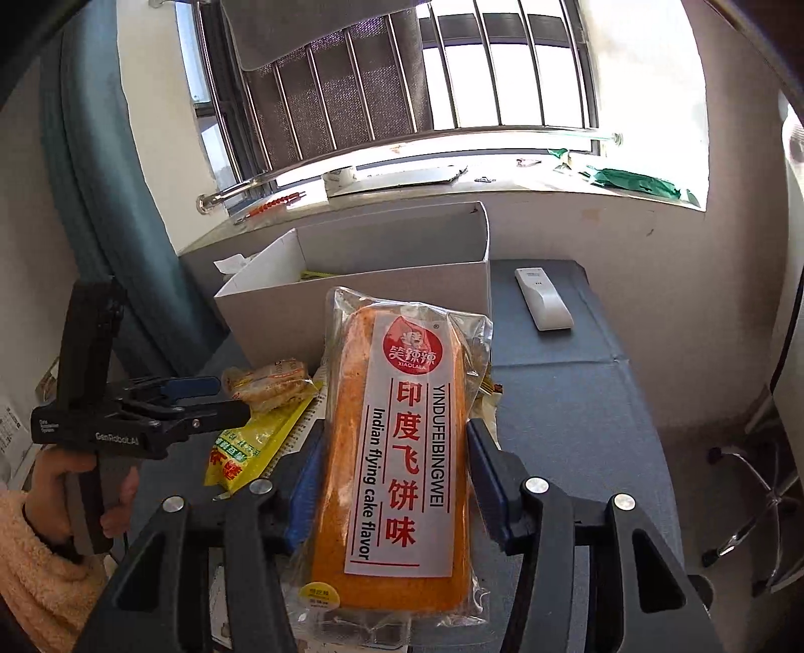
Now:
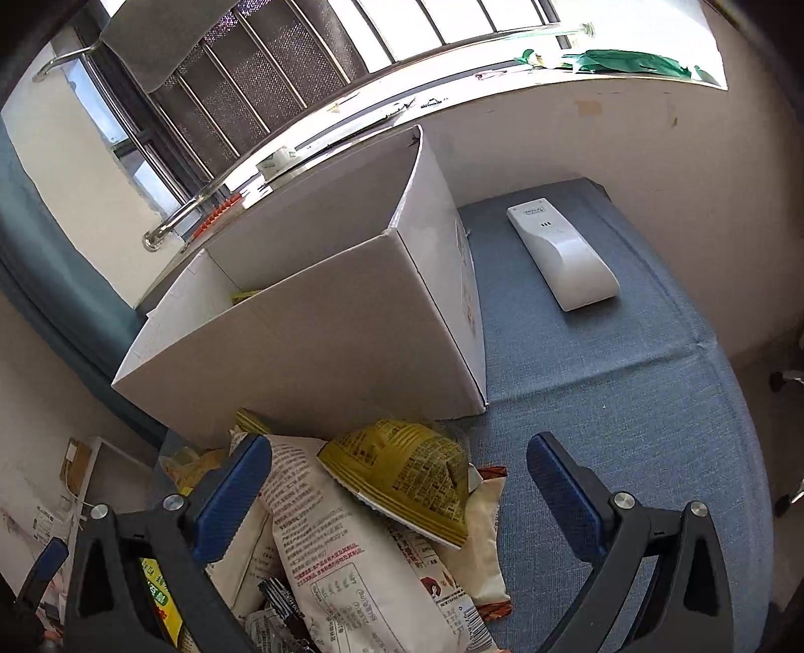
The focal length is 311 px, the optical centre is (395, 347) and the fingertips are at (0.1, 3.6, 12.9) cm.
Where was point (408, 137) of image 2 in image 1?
[471, 207]
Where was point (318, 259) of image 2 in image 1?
[393, 267]
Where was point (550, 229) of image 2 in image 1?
[541, 286]
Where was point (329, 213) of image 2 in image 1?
[402, 239]
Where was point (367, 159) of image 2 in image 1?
[439, 213]
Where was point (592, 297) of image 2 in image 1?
[555, 326]
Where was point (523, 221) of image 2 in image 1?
[525, 278]
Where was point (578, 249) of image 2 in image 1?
[555, 300]
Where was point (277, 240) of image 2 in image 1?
[356, 244]
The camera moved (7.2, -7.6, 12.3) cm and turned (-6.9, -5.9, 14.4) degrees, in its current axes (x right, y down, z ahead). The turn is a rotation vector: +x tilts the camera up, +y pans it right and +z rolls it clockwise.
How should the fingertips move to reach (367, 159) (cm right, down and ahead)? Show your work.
Same point in image 1: (439, 213)
Lens distortion: too large to triangulate
Depth by eye ≈ 24.0 cm
Right of the camera ≈ -2.5 cm
Down from the camera ≈ -16.8 cm
From the fingertips = (right, down, depth) - fingertips = (-2.5, -16.8, 24.0) - (0.1, 3.6, 12.9) = (-2.6, -20.4, 11.1) cm
Is that point where the fingertips would close? no
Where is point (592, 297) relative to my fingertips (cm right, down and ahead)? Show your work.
Same point in image 1: (555, 326)
Lens distortion: large, but it has little effect on this depth
Without the rotation = (555, 326) rotated by (6.9, 5.9, -14.4) degrees = (586, 239)
Shift in y = 239 - 297 = -58 px
Pixels from centre = 239 - 347 = -108 px
Depth = (focal length · move down - pixels from centre · move ahead) / shift = (311 · (-7.6) - (-108) · 12.3) / (-58) = (-2363.6 - (-1328.4)) / (-58) = -1035.2 / (-58) = 17.8 cm
Right of the camera ≈ 13.3 cm
Down from the camera ≈ -3.4 cm
From the fingertips = (right, down, depth) - fingertips = (13.3, -3.4, 17.8) - (0.1, 3.6, 12.9) = (13.2, -7.0, 4.9) cm
Is that point where the fingertips would close? no
